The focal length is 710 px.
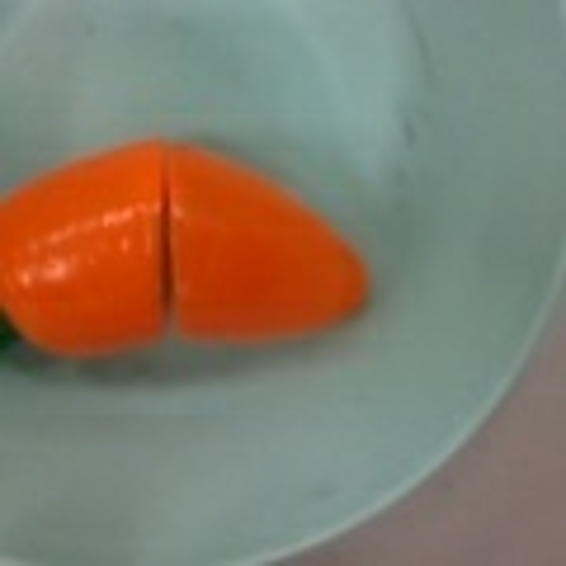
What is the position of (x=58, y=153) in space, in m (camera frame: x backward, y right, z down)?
(-0.147, -0.050, -0.031)

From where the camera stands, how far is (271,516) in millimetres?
126

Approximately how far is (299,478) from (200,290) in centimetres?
3.9

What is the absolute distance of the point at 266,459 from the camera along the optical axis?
0.14 meters

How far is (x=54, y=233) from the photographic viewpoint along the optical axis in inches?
4.81

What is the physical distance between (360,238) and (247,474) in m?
0.05

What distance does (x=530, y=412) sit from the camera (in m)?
0.16

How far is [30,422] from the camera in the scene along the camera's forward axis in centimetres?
13.8

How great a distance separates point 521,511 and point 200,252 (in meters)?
0.10

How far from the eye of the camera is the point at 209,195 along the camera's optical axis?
12.4 centimetres

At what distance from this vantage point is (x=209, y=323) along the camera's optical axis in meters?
0.13

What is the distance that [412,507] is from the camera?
163 mm

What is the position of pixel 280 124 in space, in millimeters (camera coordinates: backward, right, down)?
(-151, -5, -38)

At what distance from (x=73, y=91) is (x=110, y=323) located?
0.172ft

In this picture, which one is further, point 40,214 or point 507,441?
point 507,441

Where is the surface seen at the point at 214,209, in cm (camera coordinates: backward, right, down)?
(-12.4, -1.6, -1.7)

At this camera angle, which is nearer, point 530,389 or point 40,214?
point 40,214

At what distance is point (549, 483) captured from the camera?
16.5 cm

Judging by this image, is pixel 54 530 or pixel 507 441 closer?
pixel 54 530

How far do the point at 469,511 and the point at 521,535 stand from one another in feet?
0.04
